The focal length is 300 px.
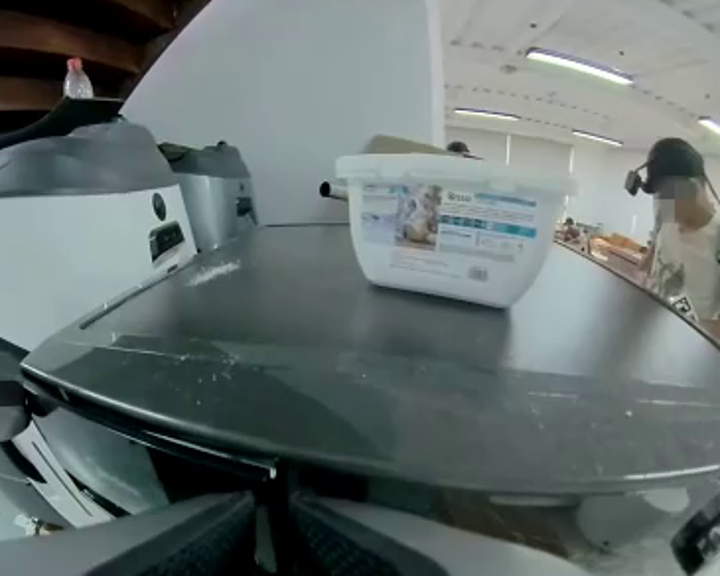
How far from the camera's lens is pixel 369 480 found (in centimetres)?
10.1

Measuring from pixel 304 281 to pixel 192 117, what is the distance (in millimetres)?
1527

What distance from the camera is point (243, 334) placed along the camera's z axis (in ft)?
0.548

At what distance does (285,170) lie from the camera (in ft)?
4.590

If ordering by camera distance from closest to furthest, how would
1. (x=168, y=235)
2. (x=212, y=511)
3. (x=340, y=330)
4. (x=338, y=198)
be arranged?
(x=212, y=511)
(x=340, y=330)
(x=168, y=235)
(x=338, y=198)

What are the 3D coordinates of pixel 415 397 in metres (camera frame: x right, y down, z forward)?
(0.026, 0.047, 0.127)

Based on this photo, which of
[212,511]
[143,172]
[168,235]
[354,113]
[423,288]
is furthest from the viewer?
[354,113]

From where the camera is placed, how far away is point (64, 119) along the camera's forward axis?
0.335 meters

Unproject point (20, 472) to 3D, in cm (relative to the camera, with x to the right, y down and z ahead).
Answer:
(-66.5, 34.4, 26.8)

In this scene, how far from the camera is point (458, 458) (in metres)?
0.094

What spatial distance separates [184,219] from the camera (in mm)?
606

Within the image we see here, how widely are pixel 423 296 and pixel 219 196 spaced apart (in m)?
0.957

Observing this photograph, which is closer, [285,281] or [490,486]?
[490,486]

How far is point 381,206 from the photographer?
22.7 cm

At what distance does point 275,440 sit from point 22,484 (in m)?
0.785

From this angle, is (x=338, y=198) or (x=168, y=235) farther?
(x=338, y=198)

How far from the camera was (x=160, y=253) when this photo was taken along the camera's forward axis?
0.468 meters

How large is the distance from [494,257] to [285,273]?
0.183m

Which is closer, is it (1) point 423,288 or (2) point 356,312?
(2) point 356,312

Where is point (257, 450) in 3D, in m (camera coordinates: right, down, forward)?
(-0.038, 0.064, 0.100)

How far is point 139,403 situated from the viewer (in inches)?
4.12

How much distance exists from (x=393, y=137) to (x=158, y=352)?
4.954 feet

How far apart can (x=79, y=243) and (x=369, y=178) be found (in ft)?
1.278
